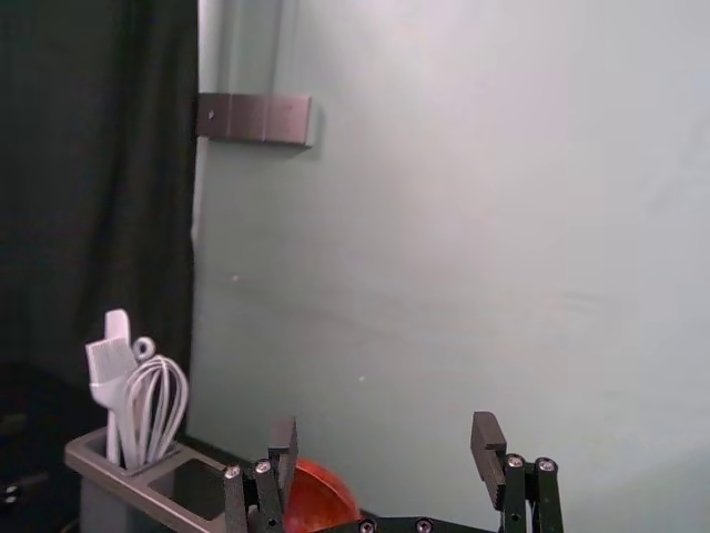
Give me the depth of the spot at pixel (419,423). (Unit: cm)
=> 83.0 centimeters
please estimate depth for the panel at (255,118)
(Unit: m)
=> 0.864 meters
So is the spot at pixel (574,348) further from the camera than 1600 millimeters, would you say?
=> No
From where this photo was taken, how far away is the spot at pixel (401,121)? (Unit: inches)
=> 31.1 inches
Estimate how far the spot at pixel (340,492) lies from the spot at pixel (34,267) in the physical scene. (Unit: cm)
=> 80.8 centimeters
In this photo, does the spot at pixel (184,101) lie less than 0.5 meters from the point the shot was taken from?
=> No
